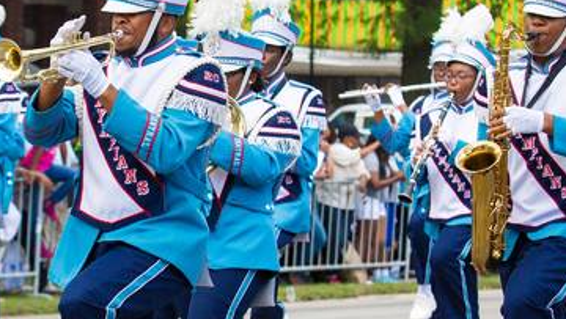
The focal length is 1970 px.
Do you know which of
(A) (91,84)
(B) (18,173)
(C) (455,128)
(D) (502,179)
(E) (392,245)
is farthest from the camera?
(E) (392,245)

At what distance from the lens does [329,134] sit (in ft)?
71.6

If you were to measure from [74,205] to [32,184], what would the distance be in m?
10.7

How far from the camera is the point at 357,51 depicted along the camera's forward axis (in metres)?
35.0

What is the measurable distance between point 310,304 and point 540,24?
1087 centimetres

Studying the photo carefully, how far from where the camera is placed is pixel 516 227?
814 centimetres

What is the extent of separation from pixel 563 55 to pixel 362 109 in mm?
18757

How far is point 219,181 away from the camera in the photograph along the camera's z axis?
9.31 metres

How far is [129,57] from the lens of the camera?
7297 millimetres

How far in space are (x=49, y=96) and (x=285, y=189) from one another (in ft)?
13.1

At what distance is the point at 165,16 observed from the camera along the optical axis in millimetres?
7359

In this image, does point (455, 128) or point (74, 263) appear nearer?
point (74, 263)

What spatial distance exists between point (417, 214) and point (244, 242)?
5.86m

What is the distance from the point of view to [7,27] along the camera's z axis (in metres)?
26.0

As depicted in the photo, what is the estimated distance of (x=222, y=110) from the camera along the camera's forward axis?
7.30 m

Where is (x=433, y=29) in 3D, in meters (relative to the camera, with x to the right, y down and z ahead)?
(2.08, -1.81, 27.47)

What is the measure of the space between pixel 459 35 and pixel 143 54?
17.5 feet

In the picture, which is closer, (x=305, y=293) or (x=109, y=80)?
(x=109, y=80)

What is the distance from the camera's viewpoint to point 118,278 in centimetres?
703

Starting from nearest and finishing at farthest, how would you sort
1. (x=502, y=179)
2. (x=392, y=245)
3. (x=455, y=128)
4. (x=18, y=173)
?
1. (x=502, y=179)
2. (x=455, y=128)
3. (x=18, y=173)
4. (x=392, y=245)

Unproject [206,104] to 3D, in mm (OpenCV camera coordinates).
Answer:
(-279, -202, 7230)

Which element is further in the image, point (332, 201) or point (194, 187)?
point (332, 201)

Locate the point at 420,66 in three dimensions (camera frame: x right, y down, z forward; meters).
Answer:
(1.98, -1.34, 28.55)
